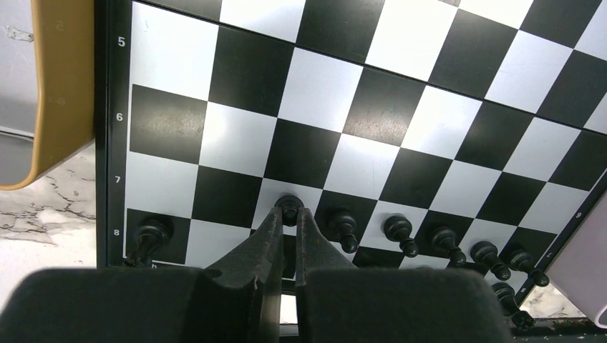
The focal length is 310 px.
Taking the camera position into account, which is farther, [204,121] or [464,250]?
[464,250]

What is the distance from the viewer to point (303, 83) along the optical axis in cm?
13.7

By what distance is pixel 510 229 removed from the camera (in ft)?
0.618

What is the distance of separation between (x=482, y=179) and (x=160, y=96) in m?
0.168

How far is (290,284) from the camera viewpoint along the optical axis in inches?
7.43

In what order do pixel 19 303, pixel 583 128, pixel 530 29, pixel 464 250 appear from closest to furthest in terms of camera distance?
1. pixel 19 303
2. pixel 530 29
3. pixel 583 128
4. pixel 464 250

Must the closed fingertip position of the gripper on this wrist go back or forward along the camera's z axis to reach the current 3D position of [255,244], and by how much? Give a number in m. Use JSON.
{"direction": "back", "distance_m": 0.053}

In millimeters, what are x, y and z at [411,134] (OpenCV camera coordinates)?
(52, -20, 153)

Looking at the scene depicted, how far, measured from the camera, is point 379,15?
0.419 ft

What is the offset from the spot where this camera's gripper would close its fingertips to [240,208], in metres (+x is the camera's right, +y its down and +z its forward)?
(-0.027, -0.002, 0.012)

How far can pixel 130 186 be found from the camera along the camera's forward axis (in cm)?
15.0

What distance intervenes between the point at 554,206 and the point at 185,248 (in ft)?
0.710

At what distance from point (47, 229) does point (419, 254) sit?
8.53 inches

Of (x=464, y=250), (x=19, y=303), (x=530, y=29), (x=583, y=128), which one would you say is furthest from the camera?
(x=464, y=250)

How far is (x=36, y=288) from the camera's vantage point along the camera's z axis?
32 mm

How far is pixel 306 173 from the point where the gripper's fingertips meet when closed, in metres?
0.022

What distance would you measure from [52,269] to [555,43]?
0.191 meters

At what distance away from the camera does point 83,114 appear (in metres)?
0.127

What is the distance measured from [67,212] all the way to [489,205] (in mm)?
239

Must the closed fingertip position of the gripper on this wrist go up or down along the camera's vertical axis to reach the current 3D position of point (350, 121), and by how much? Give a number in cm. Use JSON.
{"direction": "up", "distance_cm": 4.4}

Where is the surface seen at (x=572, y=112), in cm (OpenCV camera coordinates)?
(13.7, -3.2, 15.8)

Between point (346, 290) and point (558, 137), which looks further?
point (558, 137)

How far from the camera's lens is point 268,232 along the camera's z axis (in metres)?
0.108

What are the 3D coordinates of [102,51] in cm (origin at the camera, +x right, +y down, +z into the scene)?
(-8.2, -5.0, 12.4)

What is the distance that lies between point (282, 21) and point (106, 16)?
6.8cm

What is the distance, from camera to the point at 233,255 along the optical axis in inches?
3.47

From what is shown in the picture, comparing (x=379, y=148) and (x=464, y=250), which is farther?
(x=464, y=250)
